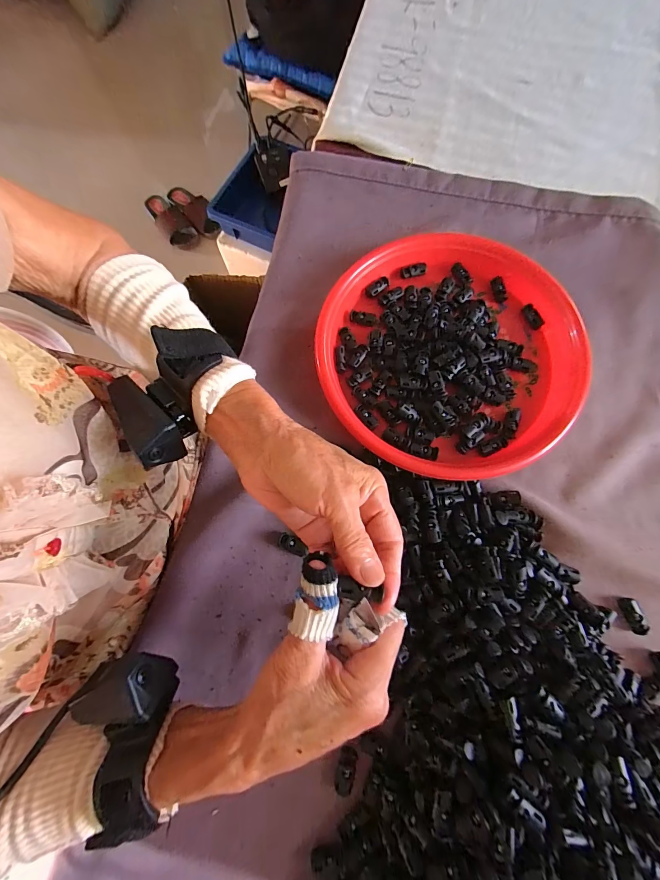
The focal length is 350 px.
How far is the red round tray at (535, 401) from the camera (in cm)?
34.5
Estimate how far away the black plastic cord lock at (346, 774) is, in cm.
27.2
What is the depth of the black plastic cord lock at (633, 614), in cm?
29.2
